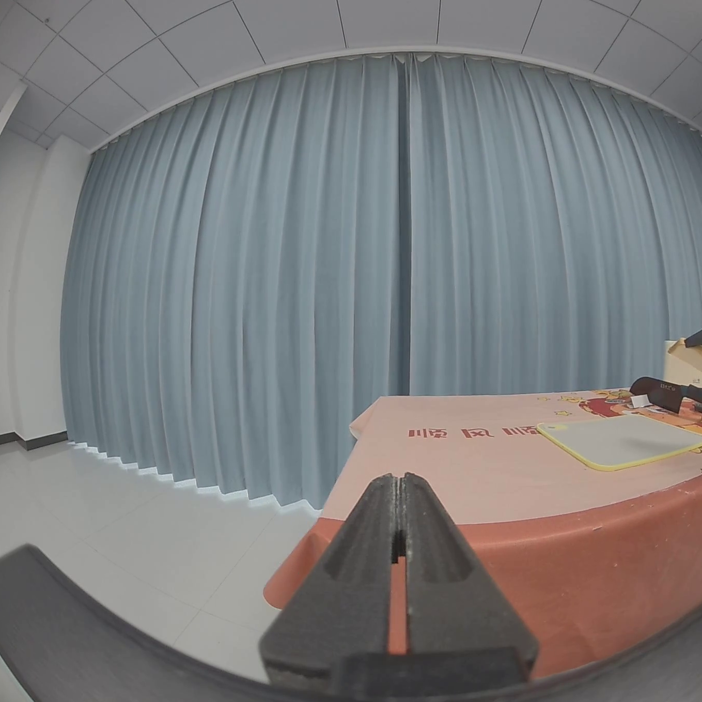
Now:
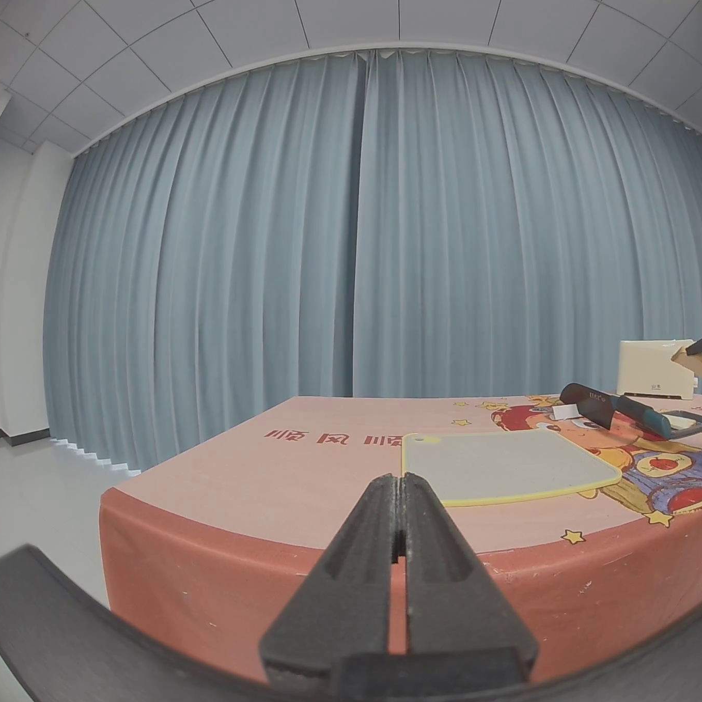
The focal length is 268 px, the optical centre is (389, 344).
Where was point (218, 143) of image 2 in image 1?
[255, 140]
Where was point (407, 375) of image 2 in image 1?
[462, 373]
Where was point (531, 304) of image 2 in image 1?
[573, 305]
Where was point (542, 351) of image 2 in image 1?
[582, 350]
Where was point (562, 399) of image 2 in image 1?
[632, 391]
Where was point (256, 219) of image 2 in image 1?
[302, 218]
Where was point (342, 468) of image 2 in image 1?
[518, 455]
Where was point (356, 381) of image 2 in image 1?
[413, 380]
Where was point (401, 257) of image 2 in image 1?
[453, 259]
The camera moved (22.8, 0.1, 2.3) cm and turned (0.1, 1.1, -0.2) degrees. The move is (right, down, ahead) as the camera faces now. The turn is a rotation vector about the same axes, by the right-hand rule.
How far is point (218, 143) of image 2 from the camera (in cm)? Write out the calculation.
Same point in image 1: (255, 140)
Lens distortion: too large to triangulate
Depth ~ 125.2 cm
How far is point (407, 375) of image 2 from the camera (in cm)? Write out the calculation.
Same point in image 1: (462, 373)
Lens distortion: small
With the camera's turn undone = (462, 373) rotated by (-0.1, -1.1, 0.2) degrees = (456, 374)
Shift in x = 456 - 407 = 49 px
Pixels from centre = 456 - 389 = 67 px
Depth = (focal length * move right - pixels from centre * move ahead) / shift = (268 * 22.8 - 67 * 2.3) / 49 = (6110.4 - 154.1) / 49 = 5956.3 / 49 = 121.6 cm
